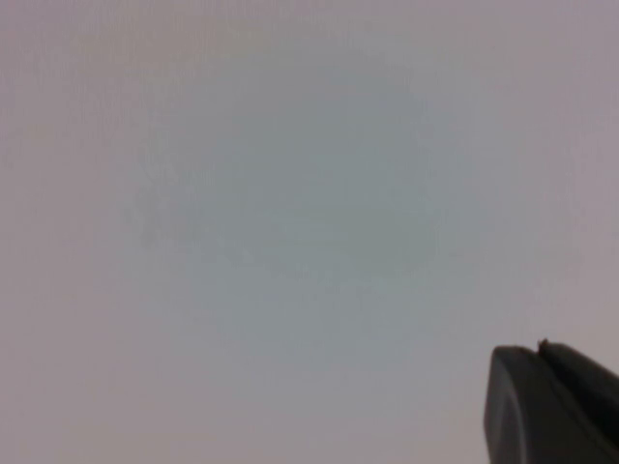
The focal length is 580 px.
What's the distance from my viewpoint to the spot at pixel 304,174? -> 0.341 m
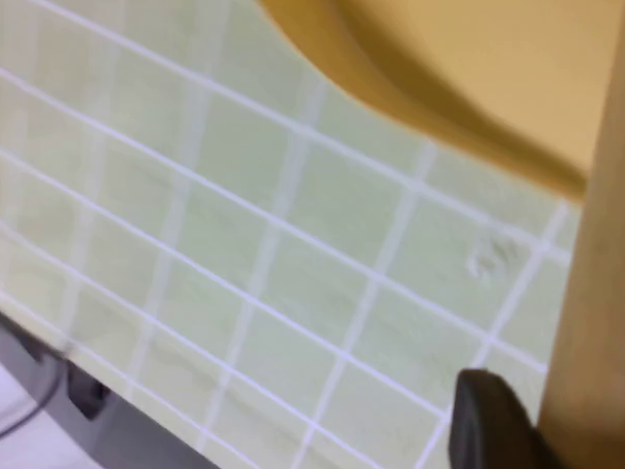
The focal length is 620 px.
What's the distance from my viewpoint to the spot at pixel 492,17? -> 0.205 m
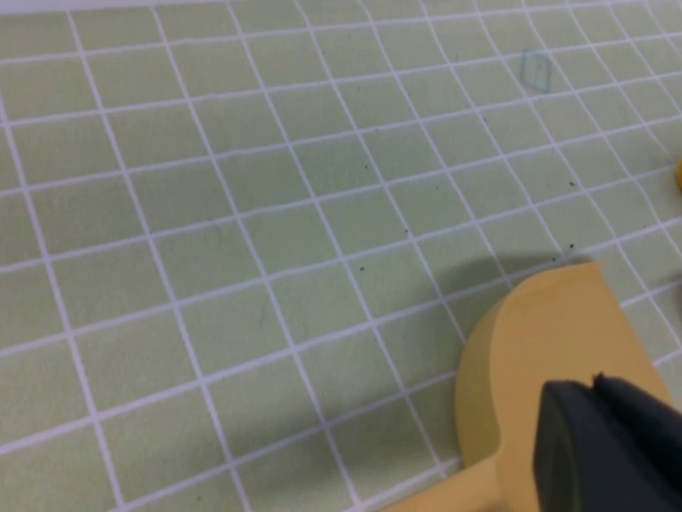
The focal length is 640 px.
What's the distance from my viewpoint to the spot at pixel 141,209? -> 0.337 m
